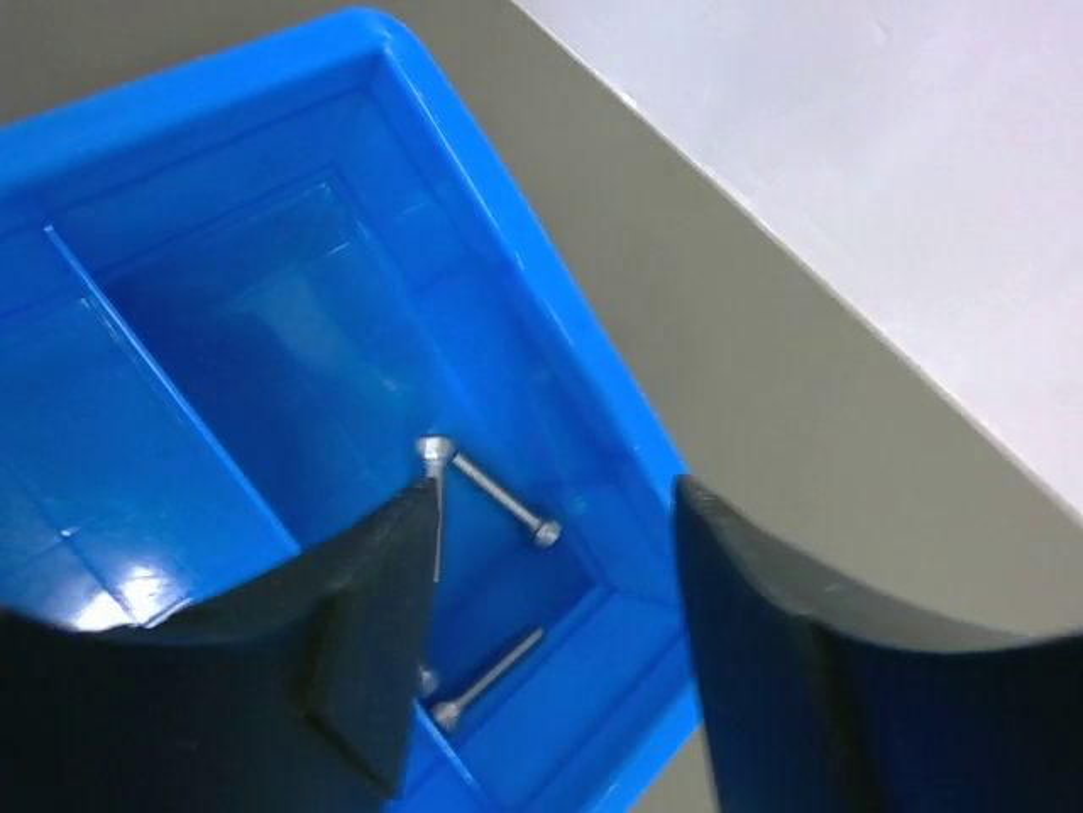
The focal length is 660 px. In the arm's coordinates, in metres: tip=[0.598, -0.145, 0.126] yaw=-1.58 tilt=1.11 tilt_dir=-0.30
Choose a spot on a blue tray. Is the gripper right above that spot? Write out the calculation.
Blue tray: pixel (280, 270)
Spot straight below the gripper: (420, 501)
Gap right in the image ≈ -0.052 m
Gap up in the image ≈ 0.076 m
Image right, in the arm's axes = (cos(yaw), sin(yaw)) = (cos(-1.58), sin(-1.58)) = (-0.009, -1.000)
Image up, in the arm's axes = (-sin(yaw), cos(yaw)) = (1.000, -0.009)
Move = gap right × image right + gap up × image up = -0.052 × (-0.009, -1.000) + 0.076 × (1.000, -0.009) = (0.076, 0.051) m
Goal = tip + move = (0.598, -0.145) + (0.076, 0.051) = (0.674, -0.094) m
Length of the move = √(0.076² + 0.051²) = 0.092 m
Lined up (within 0.02 m)? 0.092 ≥ 0.02, so no
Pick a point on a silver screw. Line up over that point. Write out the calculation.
Silver screw: pixel (445, 712)
Spot straight below the gripper: (420, 501)
Gap right in the image ≈ 0.009 m
Gap up in the image ≈ -0.070 m
Image right, in the arm's axes = (cos(yaw), sin(yaw)) = (cos(-1.58), sin(-1.58)) = (-0.009, -1.000)
Image up, in the arm's axes = (-sin(yaw), cos(yaw)) = (1.000, -0.009)
Move = gap right × image right + gap up × image up = 0.009 × (-0.009, -1.000) + (-0.070) × (1.000, -0.009) = (-0.070, -0.008) m
Goal = tip + move = (0.598, -0.145) + (-0.070, -0.008) = (0.528, -0.153) m
Length of the move = √((-0.070)² + (-0.008)²) = 0.070 m
Lined up before moving (within 0.02 m)? 0.070 ≥ 0.02, so no
